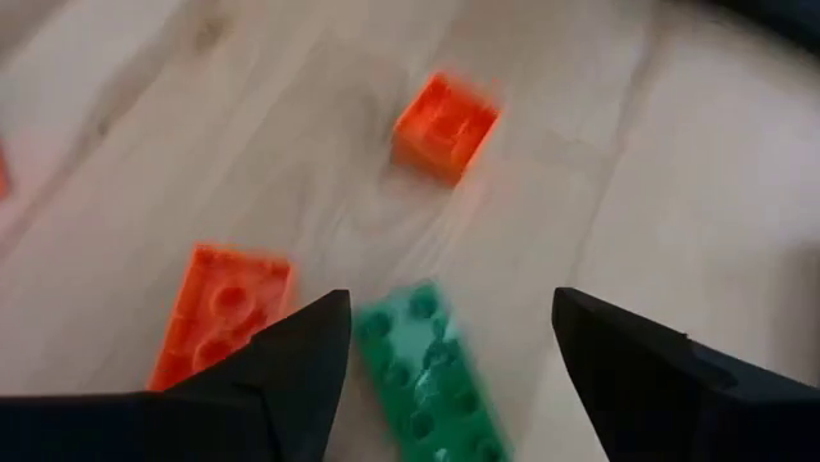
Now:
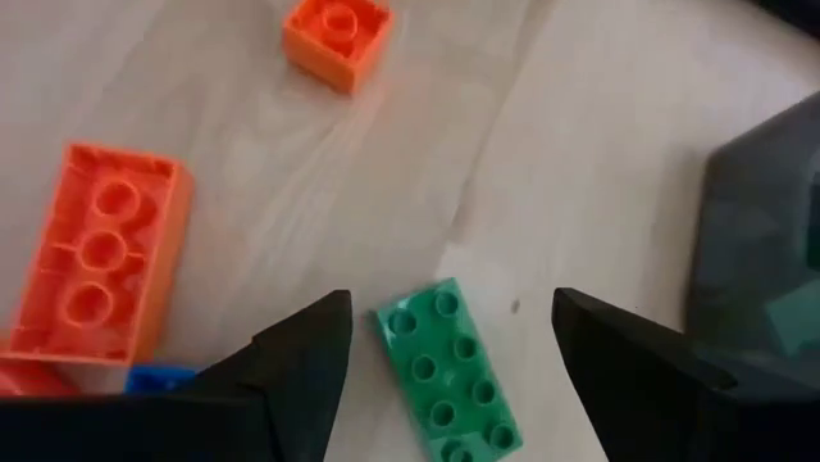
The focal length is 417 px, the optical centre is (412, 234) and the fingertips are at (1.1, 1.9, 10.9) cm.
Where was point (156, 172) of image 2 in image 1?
[271, 275]
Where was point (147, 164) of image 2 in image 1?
[263, 268]
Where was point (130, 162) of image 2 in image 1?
[247, 265]
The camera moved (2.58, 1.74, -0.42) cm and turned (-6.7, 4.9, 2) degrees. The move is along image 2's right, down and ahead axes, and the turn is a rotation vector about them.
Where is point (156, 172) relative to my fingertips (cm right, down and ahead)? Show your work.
Same point in image 1: (271, 275)
Lens distortion: small
Corrected for the turn = (271, 275) rotated by (6.7, -4.9, -2) degrees = (232, 232)
Parallax in x = 232 − 156 = 76 px
Pixels from centre = 232 − 412 = -180 px
Depth = (focal length × move right − pixels from centre × move ahead) / parallax = (417 × 2.58 − (-180) × (-0.42)) / 76 = (1075.86 − 75.6) / 76 = 1000.26 / 76 = 13.2 cm
Right of the camera = (x − centre x) × depth / focal length = (156 − 412) × 13.2 / 417 = -8.1 cm
Down from the camera = (y − centre y) × depth / focal length = (172 − 234) × 13.2 / 417 = -2.0 cm
From the fingertips = (right, down, depth) − fingertips = (-8.1, -2.0, 13.2) − (1.1, 1.9, 10.9) = (-9.2, -3.9, 2.3) cm
Between the fingers? no
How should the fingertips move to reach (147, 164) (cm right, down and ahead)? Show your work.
Same point in image 1: (263, 268)
Lens distortion: small
Corrected for the turn = (263, 268) rotated by (6.7, -4.9, -2) degrees = (222, 225)
Parallax in x = 222 − 147 = 75 px
Pixels from centre = 222 − 412 = -190 px
Depth = (focal length × move right − pixels from centre × move ahead) / parallax = (417 × 2.58 − (-190) × (-0.42)) / 75 = (1075.86 − 79.8) / 75 = 996.06 / 75 = 13.3 cm
Right of the camera = (x − centre x) × depth / focal length = (147 − 412) × 13.3 / 417 = -8.5 cm
Down from the camera = (y − centre y) × depth / focal length = (164 − 234) × 13.3 / 417 = -2.2 cm
From the fingertips = (right, down, depth) − fingertips = (-8.5, -2.2, 13.3) − (1.1, 1.9, 10.9) = (-9.6, -4.1, 2.4) cm
Between the fingers? no
